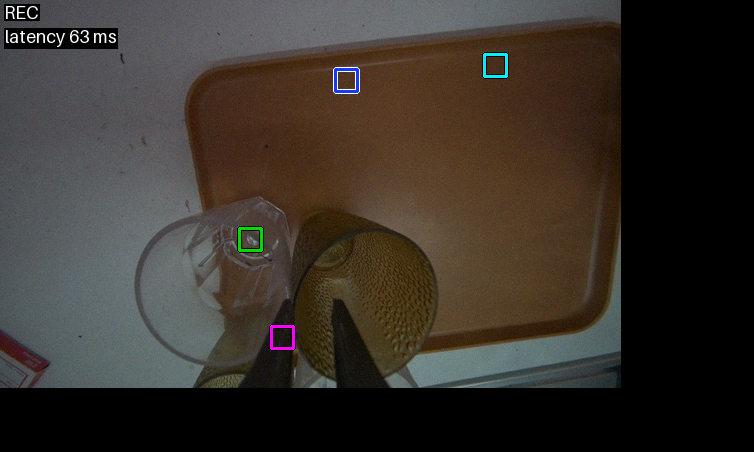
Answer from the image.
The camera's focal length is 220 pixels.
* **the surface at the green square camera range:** 20.0 cm
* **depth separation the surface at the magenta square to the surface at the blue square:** 11.1 cm
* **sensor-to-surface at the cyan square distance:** 18.5 cm
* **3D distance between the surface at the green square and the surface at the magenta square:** 13.6 cm
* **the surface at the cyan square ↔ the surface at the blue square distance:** 12.7 cm
